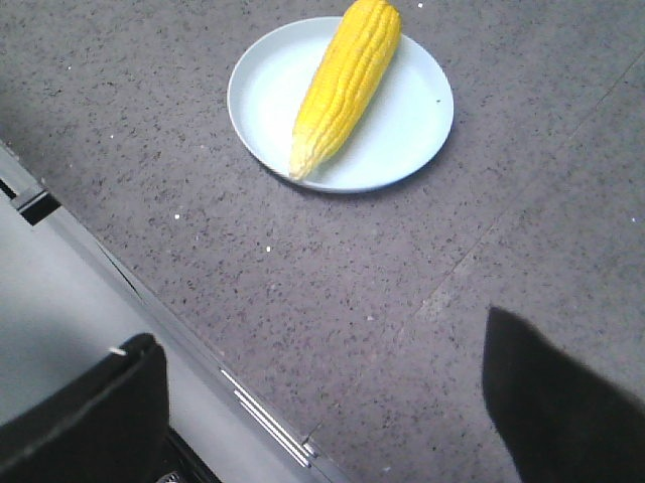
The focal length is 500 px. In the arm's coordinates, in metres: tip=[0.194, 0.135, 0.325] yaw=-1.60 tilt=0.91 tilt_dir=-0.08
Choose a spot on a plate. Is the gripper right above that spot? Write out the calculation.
Plate: at (401, 130)
Going straight down, the gripper lands at: (312, 468)
Gap right in the image ≈ 0.076 m
Gap up in the image ≈ 0.252 m
Image right, in the arm's axes = (cos(yaw), sin(yaw)) = (cos(-1.60), sin(-1.60)) = (-0.029, -1.000)
Image up, in the arm's axes = (-sin(yaw), cos(yaw)) = (1.000, -0.029)
Move = gap right × image right + gap up × image up = 0.076 × (-0.029, -1.000) + 0.252 × (1.000, -0.029) = (0.250, -0.083) m
Goal = tip + move = (0.194, 0.135) + (0.250, -0.083) = (0.444, 0.052) m
Length of the move = √(0.250² + (-0.083)²) = 0.263 m
Lined up (within 0.02 m)? 0.263 ≥ 0.02, so no
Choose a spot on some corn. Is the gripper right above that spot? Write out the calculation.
Corn: at (357, 57)
Going straight down, the gripper lands at: (312, 468)
Gap right in the image ≈ 0.035 m
Gap up in the image ≈ 0.281 m
Image right, in the arm's axes = (cos(yaw), sin(yaw)) = (cos(-1.60), sin(-1.60)) = (-0.029, -1.000)
Image up, in the arm's axes = (-sin(yaw), cos(yaw)) = (1.000, -0.029)
Move = gap right × image right + gap up × image up = 0.035 × (-0.029, -1.000) + 0.281 × (1.000, -0.029) = (0.280, -0.043) m
Goal = tip + move = (0.194, 0.135) + (0.280, -0.043) = (0.474, 0.092) m
Length of the move = √(0.280² + (-0.043)²) = 0.283 m
Lined up (within 0.02 m)? 0.283 ≥ 0.02, so no
